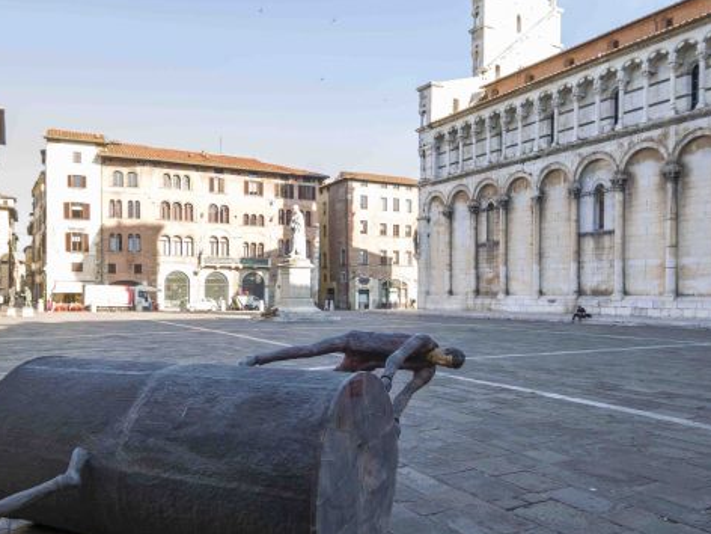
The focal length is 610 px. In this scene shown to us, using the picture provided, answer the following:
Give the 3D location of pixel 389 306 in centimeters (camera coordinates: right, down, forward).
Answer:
(340, 414, 6228)

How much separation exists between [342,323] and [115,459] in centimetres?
2423

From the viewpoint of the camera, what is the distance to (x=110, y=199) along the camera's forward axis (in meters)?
52.4

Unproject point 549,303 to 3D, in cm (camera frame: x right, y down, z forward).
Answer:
(986, 193, 3148)

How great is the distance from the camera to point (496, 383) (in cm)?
854

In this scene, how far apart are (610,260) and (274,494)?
1158 inches

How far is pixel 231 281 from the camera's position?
184ft

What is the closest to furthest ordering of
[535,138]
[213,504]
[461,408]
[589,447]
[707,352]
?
[213,504]
[589,447]
[461,408]
[707,352]
[535,138]

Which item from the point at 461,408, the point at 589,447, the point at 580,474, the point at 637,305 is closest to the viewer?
the point at 580,474

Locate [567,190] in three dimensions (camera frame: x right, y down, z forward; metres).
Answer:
(10.58, -3.75, 31.30)

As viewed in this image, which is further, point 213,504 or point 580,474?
point 580,474

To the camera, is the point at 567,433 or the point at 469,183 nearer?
the point at 567,433

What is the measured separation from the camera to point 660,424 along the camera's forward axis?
233 inches

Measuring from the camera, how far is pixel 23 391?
9.15 ft

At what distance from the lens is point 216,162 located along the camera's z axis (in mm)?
56928

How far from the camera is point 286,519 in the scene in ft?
6.96

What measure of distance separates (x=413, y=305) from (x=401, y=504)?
6087cm

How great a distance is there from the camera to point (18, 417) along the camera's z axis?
2.68 m

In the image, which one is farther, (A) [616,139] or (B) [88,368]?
(A) [616,139]

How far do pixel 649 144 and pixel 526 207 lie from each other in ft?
25.4

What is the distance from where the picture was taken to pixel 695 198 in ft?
83.8

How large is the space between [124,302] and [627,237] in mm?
38589

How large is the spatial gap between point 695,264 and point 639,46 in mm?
10287
